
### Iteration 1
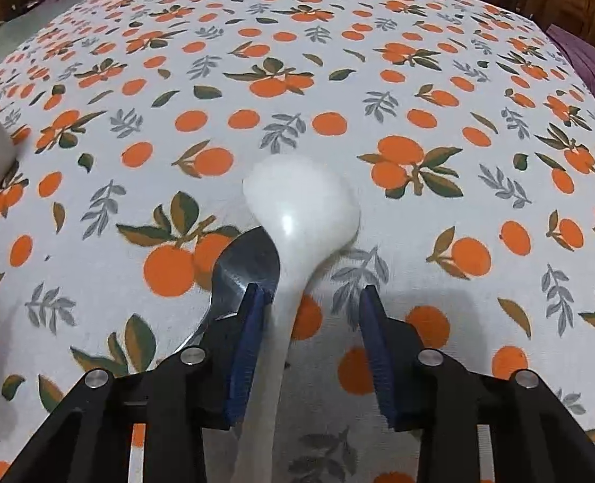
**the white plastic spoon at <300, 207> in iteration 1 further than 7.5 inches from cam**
Nope.

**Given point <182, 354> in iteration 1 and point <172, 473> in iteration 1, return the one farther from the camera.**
Point <182, 354> in iteration 1.


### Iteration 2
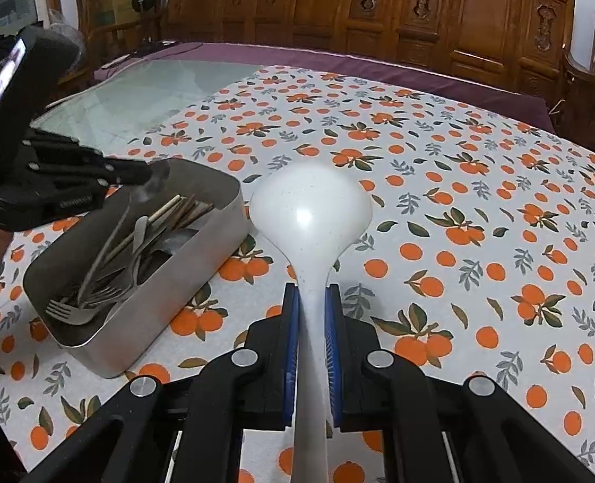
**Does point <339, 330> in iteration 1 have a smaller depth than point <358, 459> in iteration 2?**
Yep.

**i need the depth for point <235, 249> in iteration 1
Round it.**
5 inches.

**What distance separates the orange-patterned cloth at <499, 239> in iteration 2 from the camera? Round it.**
12 inches.

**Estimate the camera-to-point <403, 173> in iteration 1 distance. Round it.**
7 inches.

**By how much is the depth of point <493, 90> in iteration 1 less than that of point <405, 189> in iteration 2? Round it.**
6 inches.

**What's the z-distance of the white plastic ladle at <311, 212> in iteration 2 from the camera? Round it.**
5 inches.

